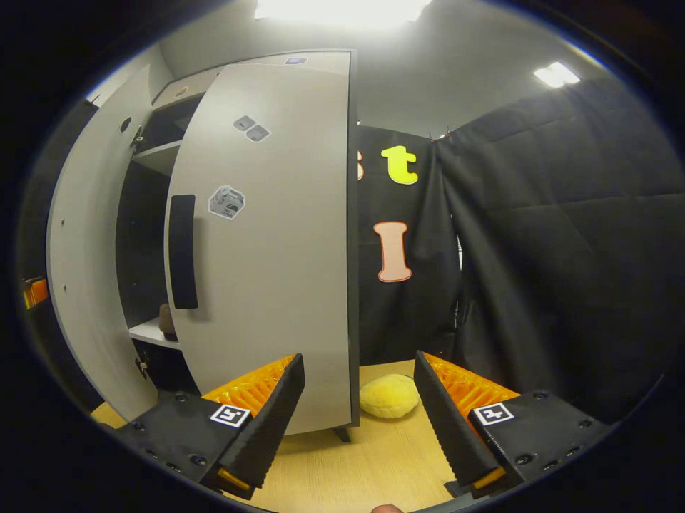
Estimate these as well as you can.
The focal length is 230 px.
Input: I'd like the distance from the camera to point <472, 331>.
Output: 98.9 centimetres
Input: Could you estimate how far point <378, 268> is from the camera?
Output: 116.5 centimetres
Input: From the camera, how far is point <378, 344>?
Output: 116.3 centimetres
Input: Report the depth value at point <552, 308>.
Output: 60.7 centimetres
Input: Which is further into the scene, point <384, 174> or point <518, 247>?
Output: point <384, 174>
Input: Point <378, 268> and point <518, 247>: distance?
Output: 70.5 centimetres
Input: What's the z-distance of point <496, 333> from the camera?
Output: 84.2 centimetres
